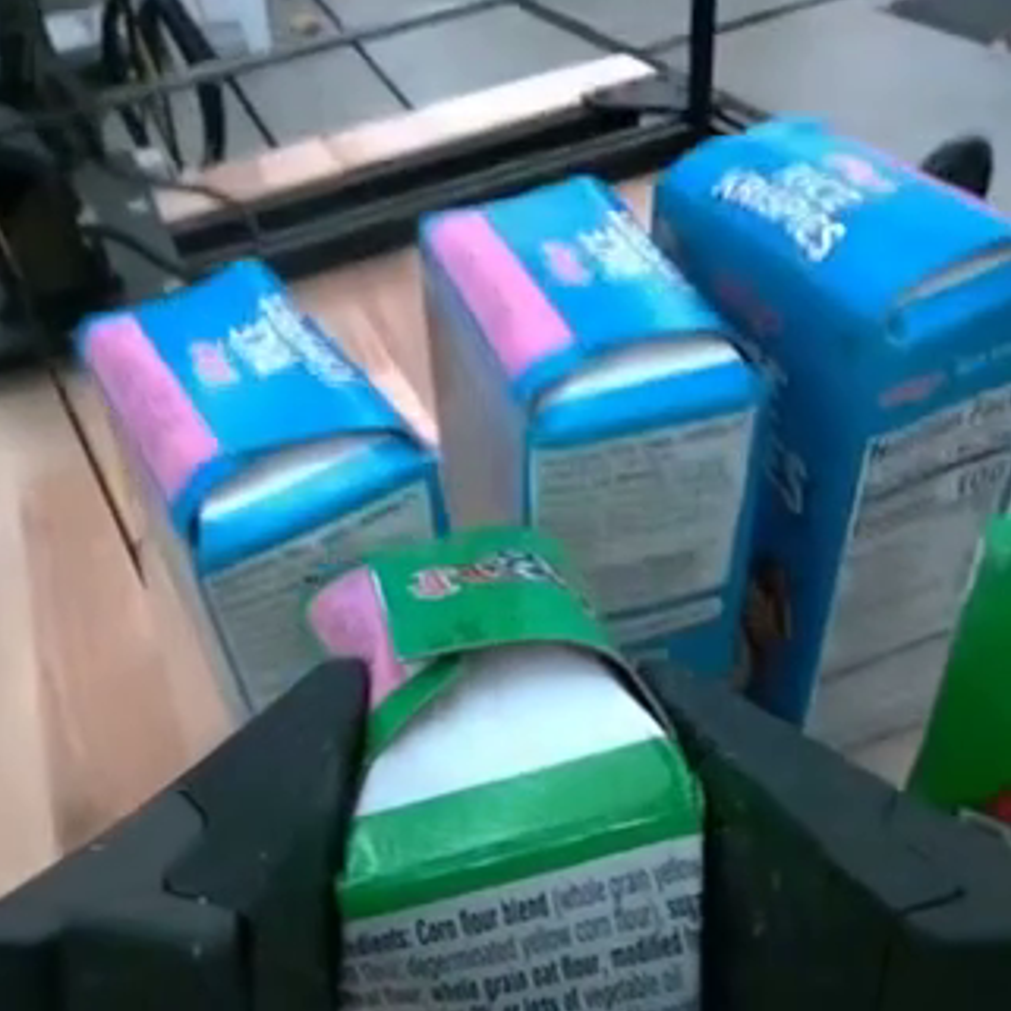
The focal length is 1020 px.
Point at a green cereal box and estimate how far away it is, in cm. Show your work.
Location: (511, 826)
Endpoints: (353, 816), (699, 806)
Apparent size = √((699 − 353)² + (816 − 806)²) = 346 px
True size ≈ 2.7 cm
Depth = focal length × true size ÷ apparent size = 1020 × 2.7 ÷ 346 = 8.0 cm
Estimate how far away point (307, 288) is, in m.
0.537
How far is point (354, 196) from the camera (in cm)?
58.7
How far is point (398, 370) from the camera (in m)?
0.469
